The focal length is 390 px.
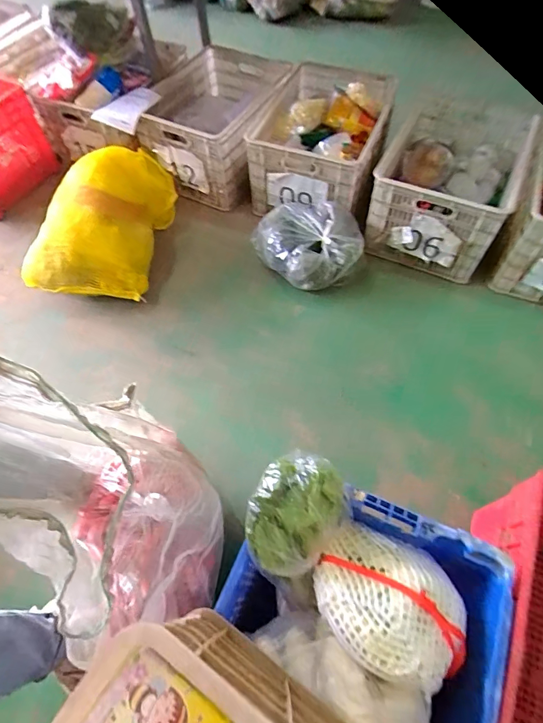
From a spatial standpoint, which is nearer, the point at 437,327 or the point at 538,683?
the point at 538,683

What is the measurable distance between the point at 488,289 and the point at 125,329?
1119mm

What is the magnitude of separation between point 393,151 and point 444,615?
3.941ft

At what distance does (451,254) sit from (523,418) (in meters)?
0.52

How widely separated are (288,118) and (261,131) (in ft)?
0.38

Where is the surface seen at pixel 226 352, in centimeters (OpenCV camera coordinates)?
(-12.9, -2.5, 112.8)

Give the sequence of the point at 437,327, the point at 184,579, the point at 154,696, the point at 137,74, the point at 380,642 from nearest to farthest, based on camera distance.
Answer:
the point at 154,696 < the point at 380,642 < the point at 184,579 < the point at 437,327 < the point at 137,74

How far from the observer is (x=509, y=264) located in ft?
3.75

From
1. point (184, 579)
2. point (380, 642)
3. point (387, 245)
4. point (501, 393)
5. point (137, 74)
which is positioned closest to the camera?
point (380, 642)

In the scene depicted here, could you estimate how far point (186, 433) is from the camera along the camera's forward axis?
3.437ft

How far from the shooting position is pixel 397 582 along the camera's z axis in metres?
0.56

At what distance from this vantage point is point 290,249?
1177mm

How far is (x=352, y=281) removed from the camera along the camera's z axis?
1248 mm

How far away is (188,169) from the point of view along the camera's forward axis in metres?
1.38

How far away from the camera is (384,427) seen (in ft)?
3.38

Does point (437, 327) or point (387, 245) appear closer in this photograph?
point (437, 327)

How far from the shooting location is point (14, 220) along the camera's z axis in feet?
4.62

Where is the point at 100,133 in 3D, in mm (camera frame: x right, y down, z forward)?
(-596, -791, 1367)

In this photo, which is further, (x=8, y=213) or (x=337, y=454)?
(x=8, y=213)

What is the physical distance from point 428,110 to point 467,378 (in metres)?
0.95

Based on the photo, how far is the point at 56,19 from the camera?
1192 millimetres

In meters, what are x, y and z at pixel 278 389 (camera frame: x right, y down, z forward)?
(0.021, 0.083, 1.110)

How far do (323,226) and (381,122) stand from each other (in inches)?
13.65
